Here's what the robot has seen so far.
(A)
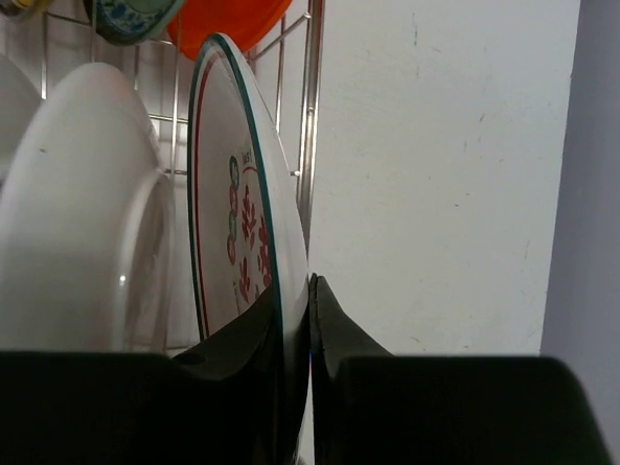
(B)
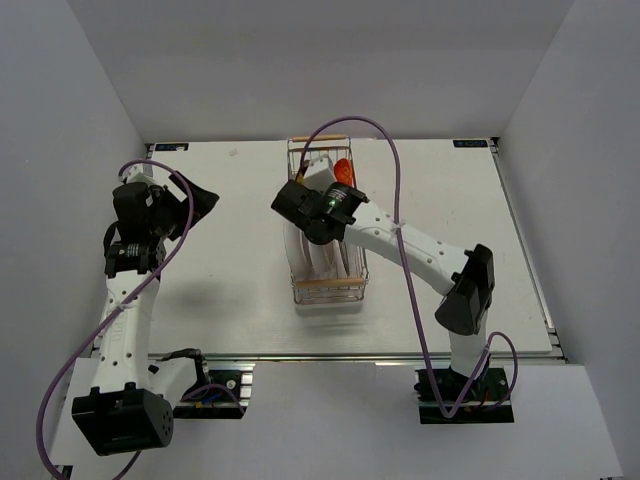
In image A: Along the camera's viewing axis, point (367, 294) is 16.8 inches out.
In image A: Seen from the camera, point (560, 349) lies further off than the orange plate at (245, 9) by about 14.0 inches.
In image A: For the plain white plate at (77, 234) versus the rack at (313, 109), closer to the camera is the plain white plate.
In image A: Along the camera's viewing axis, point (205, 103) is 8.0 inches out.
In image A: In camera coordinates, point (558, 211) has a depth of 23.7 inches.
